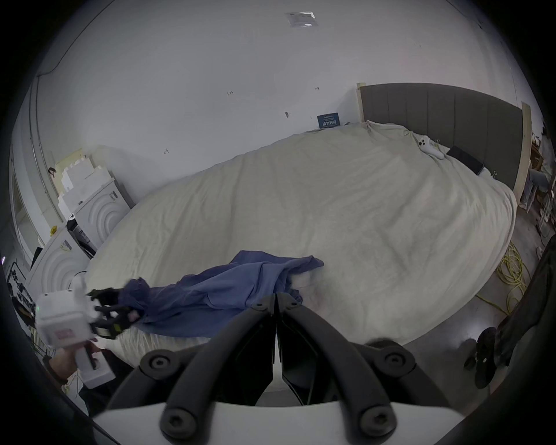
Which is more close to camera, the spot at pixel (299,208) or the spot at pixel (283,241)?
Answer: spot at pixel (283,241)
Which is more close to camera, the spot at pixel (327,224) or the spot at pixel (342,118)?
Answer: spot at pixel (327,224)
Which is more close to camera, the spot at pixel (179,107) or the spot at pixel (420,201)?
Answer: spot at pixel (420,201)
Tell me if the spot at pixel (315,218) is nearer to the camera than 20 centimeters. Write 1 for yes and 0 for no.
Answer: 0
